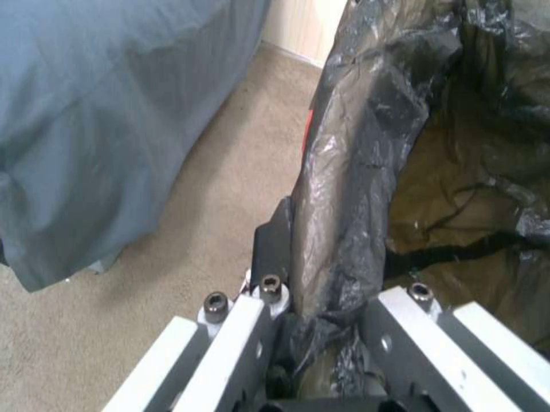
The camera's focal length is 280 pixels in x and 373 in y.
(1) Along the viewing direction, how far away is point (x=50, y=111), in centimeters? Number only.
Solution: 20.6
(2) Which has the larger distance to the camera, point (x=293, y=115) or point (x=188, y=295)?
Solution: point (x=293, y=115)
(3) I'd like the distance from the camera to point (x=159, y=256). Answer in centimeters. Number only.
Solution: 46.3
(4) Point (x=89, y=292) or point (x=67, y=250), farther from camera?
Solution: point (x=89, y=292)
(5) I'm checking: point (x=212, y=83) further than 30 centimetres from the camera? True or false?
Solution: True
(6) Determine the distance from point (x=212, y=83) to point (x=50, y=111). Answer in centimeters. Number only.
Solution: 25.9
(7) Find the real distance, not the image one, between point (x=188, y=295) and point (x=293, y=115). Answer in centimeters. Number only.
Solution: 45.8
